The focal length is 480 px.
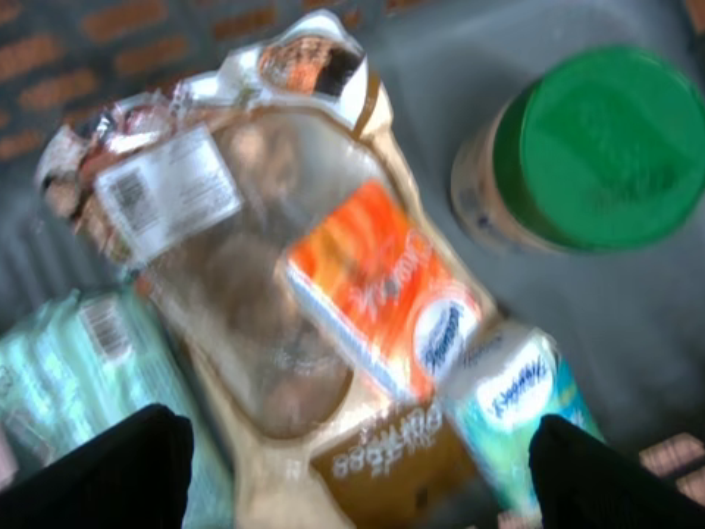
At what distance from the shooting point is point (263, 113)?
201mm

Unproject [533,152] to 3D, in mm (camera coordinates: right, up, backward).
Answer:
(57, 36, -150)

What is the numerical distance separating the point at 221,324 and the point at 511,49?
7.45 inches

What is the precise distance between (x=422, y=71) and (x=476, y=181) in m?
0.075

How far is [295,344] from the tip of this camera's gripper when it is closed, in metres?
0.106

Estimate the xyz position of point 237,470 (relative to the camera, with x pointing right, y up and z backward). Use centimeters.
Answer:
(-5.0, -9.0, -20.9)

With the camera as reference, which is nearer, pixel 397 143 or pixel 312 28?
pixel 312 28

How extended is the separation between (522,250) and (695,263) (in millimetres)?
93

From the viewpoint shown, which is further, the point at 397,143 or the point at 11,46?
the point at 397,143

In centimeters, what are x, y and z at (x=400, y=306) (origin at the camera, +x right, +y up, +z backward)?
(1.8, -1.6, -18.1)

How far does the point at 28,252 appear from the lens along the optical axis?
22.2 centimetres

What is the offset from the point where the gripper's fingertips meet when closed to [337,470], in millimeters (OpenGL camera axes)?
(-7, -52, -104)

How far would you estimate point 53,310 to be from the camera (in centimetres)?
20.8

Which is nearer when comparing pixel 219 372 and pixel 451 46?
pixel 219 372

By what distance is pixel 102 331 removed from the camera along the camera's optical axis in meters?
0.203

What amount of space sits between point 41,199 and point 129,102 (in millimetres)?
68

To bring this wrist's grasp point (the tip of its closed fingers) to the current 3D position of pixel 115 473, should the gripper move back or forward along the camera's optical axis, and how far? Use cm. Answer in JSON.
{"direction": "back", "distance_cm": 2.3}

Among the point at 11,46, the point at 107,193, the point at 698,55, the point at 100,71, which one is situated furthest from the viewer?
the point at 698,55

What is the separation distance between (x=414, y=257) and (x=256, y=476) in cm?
11.5

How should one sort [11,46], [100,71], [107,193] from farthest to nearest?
[107,193] > [100,71] > [11,46]

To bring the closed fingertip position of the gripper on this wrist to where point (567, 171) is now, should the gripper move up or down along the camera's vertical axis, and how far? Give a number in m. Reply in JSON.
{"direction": "up", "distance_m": 0.064}

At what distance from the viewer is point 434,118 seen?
0.758ft

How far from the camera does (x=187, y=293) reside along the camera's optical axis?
19.8 centimetres

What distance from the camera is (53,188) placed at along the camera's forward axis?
0.659 ft

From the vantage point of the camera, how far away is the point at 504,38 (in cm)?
23.2

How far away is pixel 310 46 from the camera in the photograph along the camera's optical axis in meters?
0.200

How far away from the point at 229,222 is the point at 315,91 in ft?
0.218
